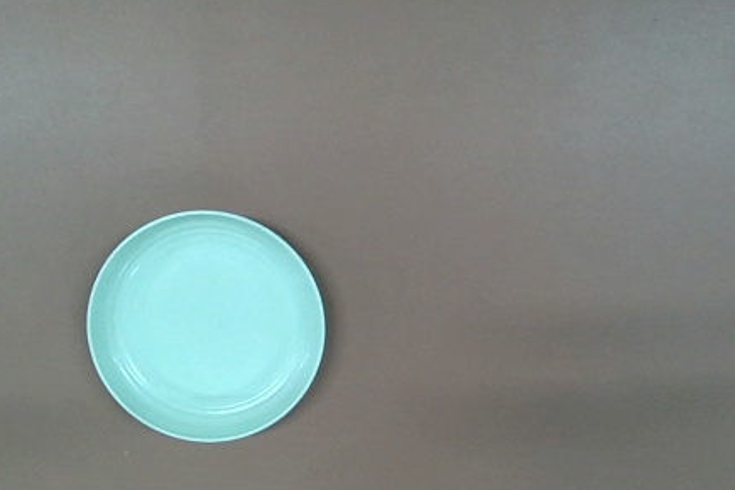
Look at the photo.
[request] Does the blue plate stretch wider than 400 mm?
[reply] no
[request] How far does the blue plate lie from the point of view of this shot?
[reply] 564 mm
